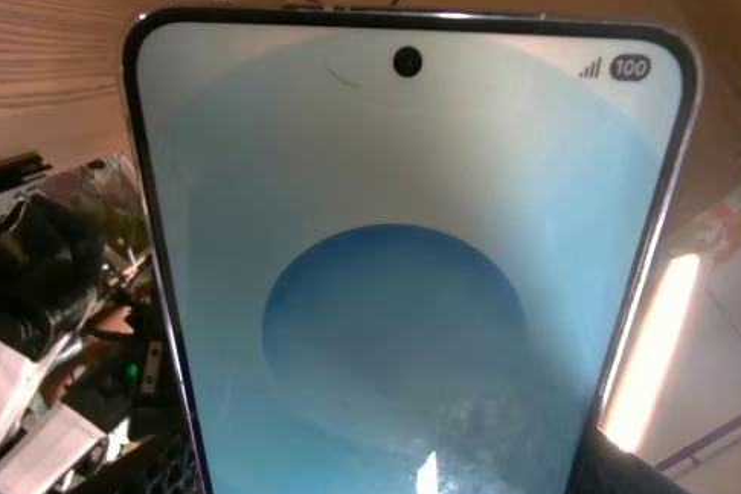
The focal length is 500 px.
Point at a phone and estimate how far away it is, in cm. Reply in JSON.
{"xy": [409, 163], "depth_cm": 6.5}
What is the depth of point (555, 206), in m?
0.067
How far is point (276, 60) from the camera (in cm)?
6.1
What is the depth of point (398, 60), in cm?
6.0
